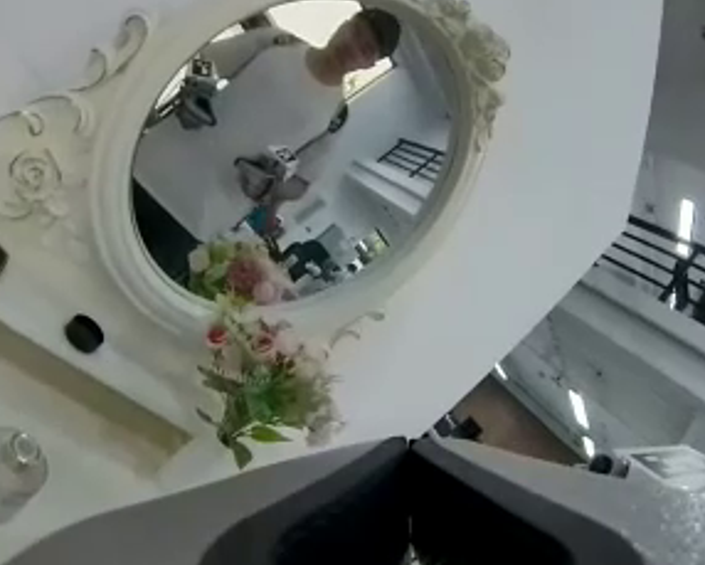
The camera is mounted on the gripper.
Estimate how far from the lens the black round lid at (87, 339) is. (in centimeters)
41.3 centimeters.
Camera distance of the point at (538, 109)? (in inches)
25.3 inches.
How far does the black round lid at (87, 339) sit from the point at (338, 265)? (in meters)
0.394 meters.
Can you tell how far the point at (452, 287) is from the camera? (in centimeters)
75.8 centimeters.
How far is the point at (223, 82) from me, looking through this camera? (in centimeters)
44.4 centimeters.
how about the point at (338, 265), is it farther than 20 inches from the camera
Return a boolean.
True
